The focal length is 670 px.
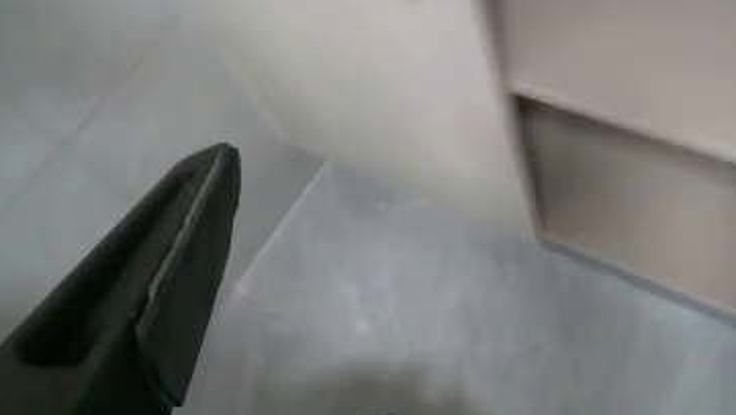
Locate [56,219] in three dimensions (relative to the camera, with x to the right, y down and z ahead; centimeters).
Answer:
(-34.5, 1.2, 80.1)

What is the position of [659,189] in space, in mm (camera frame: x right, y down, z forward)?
(330, -21, 731)

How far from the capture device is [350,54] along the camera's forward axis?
67.1 centimetres

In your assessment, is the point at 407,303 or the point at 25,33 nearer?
the point at 25,33

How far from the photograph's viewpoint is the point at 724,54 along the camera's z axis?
506 millimetres

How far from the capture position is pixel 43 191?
777 millimetres

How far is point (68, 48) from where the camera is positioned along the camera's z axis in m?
0.735

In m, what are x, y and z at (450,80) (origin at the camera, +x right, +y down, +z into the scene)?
(0.075, -0.114, 0.597)

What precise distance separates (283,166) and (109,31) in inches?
14.04

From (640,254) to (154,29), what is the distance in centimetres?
61.0

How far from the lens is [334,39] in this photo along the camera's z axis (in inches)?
26.22

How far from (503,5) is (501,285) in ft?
1.438

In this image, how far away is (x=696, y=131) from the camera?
0.485 m

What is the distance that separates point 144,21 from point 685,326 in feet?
2.437

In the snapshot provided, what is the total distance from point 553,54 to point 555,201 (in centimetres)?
25.6

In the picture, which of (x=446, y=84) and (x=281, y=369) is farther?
(x=281, y=369)

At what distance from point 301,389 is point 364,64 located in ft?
1.667

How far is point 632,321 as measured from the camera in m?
0.834

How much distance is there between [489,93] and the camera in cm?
57.2

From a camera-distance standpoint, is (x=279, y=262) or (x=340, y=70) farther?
(x=279, y=262)

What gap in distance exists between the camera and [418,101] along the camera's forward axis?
0.667m
